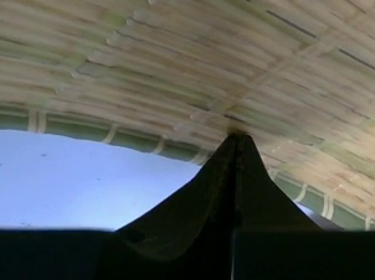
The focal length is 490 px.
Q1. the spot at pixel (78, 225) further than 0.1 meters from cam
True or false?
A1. True.

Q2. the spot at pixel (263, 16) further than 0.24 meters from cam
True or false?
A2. False.

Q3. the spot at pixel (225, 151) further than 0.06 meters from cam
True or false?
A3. True.

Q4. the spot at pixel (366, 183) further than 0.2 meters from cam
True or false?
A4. False.

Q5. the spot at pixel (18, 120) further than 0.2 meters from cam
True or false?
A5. False.

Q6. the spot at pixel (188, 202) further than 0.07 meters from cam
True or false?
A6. True.

